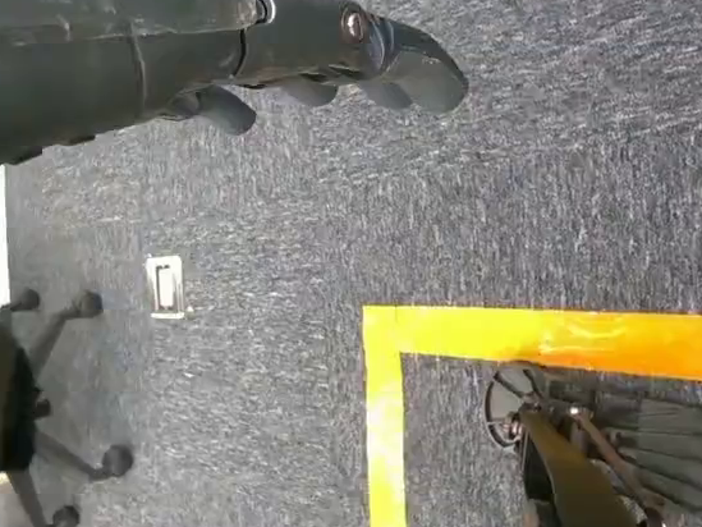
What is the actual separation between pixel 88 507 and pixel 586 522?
1.205 metres

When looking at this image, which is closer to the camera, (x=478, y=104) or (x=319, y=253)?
(x=478, y=104)

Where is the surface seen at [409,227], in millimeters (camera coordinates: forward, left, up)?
(657, -70, 43)

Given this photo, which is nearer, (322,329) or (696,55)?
(696,55)

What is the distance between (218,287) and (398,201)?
37.1cm

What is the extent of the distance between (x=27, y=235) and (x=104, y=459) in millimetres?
596

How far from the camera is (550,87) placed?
0.543 metres

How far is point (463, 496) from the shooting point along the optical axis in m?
0.635

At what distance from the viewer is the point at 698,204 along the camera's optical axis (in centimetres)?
47.4

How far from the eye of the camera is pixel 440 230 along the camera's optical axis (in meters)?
0.631

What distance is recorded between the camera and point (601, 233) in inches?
20.62

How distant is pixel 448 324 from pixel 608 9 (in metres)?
0.351

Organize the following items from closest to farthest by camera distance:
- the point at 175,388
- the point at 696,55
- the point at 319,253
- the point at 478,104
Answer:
1. the point at 696,55
2. the point at 478,104
3. the point at 319,253
4. the point at 175,388

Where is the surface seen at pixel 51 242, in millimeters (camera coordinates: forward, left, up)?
(1234, 686, 48)

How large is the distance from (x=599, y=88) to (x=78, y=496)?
51.23 inches

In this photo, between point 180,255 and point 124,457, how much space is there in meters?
0.460

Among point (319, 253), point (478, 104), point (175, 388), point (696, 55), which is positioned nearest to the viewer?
point (696, 55)

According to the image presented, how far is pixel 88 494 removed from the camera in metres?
1.189

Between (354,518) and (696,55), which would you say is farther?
(354,518)

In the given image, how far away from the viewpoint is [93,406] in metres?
1.161

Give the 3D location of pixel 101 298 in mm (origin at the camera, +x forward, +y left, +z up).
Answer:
(1118, 516, -73)

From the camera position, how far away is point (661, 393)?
1.627ft

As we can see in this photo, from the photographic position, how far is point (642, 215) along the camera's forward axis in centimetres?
50.1
